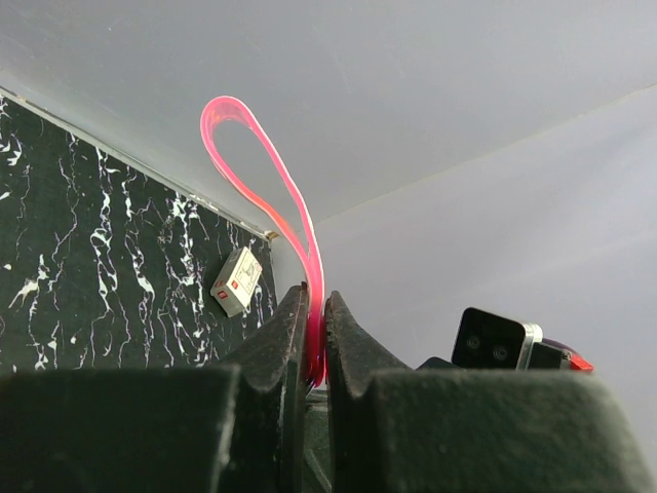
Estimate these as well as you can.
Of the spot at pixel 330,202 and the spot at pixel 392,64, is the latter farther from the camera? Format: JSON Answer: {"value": false}
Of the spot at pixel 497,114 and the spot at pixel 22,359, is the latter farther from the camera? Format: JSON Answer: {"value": false}
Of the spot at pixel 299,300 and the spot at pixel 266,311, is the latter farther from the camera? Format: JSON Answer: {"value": true}
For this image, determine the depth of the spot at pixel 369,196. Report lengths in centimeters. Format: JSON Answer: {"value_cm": 82.9}
